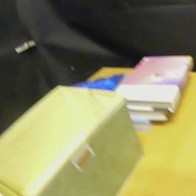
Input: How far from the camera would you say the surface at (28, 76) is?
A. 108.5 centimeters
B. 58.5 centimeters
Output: A
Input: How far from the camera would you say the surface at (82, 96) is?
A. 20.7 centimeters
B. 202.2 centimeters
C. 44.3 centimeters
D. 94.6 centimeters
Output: C
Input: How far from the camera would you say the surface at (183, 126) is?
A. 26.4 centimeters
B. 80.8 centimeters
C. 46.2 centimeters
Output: C
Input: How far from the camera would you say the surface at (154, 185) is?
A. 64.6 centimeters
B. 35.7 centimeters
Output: B
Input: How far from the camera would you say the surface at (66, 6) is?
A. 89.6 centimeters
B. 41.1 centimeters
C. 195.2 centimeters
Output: A
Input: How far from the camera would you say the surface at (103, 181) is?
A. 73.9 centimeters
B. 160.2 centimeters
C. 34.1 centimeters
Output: C
